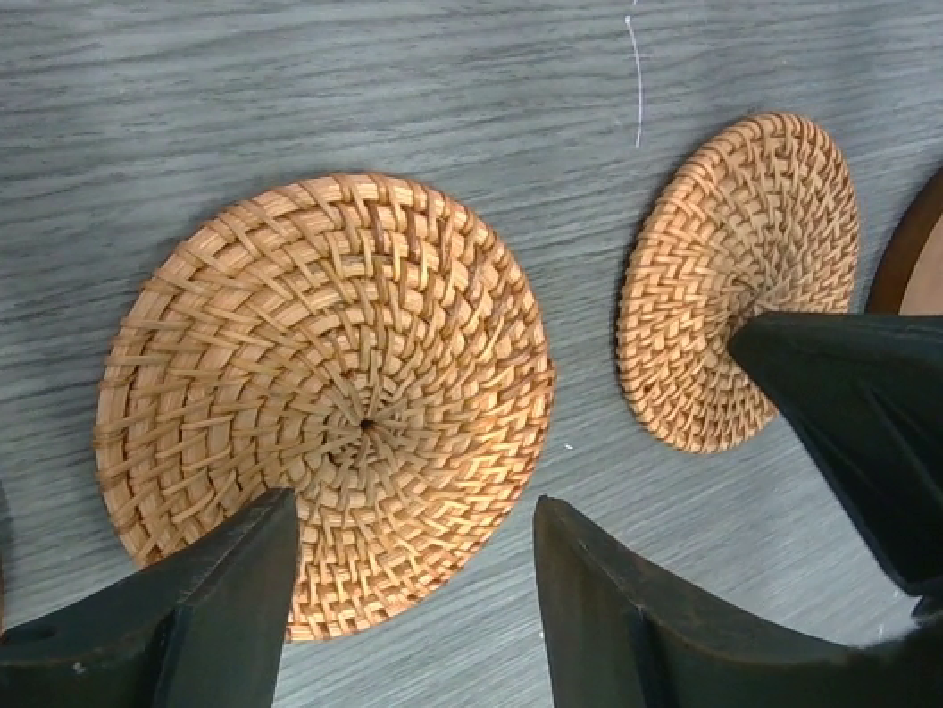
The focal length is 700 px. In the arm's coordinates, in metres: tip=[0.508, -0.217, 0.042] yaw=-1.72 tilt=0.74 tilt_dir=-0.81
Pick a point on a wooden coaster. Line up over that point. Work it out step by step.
Wooden coaster: pixel (934, 270)
Going straight down, the gripper lands at: (380, 480)
Gap right in the picture ≈ 0.212 m
Gap up in the picture ≈ 0.040 m
Picture right, in the arm's axes = (cos(yaw), sin(yaw)) = (cos(-1.72), sin(-1.72)) = (-0.149, -0.989)
Picture up, in the arm's axes = (-sin(yaw), cos(yaw)) = (0.989, -0.149)
Move = gap right × picture right + gap up × picture up = 0.212 × (-0.149, -0.989) + 0.040 × (0.989, -0.149) = (0.008, -0.216) m
Goal = tip + move = (0.508, -0.217) + (0.008, -0.216) = (0.516, -0.433) m
Distance to move = √(0.008² + (-0.216)²) = 0.216 m
Lined up before the move (within 0.02 m)? 0.216 ≥ 0.02, so no
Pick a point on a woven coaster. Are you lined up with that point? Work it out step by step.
Woven coaster: pixel (340, 345)
Going straight down, the gripper lands at: (380, 480)
Gap right in the picture ≈ -0.010 m
Gap up in the picture ≈ 0.033 m
Picture right, in the arm's axes = (cos(yaw), sin(yaw)) = (cos(-1.72), sin(-1.72)) = (-0.149, -0.989)
Picture up, in the arm's axes = (-sin(yaw), cos(yaw)) = (0.989, -0.149)
Move = gap right × picture right + gap up × picture up = -0.010 × (-0.149, -0.989) + 0.033 × (0.989, -0.149) = (0.034, 0.005) m
Goal = tip + move = (0.508, -0.217) + (0.034, 0.005) = (0.542, -0.212) m
Distance to move = √(0.034² + 0.005²) = 0.034 m
Lined up (within 0.02 m)? 0.034 ≥ 0.02, so no
